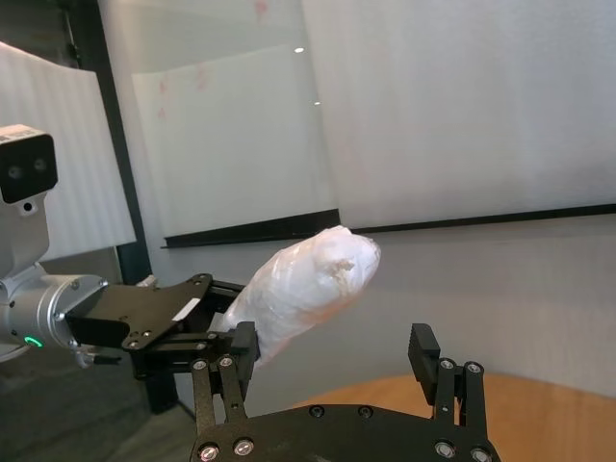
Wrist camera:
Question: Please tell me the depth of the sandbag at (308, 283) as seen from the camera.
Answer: 7.7 inches.

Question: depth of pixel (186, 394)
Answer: 87.6 inches.

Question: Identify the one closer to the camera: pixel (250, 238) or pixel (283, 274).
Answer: Pixel (283, 274).

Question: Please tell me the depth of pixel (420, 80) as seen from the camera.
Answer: 23.1 inches.

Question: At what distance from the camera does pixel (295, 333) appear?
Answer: 8.7 inches.

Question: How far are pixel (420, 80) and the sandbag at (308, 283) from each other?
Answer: 19.8 inches.

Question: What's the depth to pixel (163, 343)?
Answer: 9.3 inches.

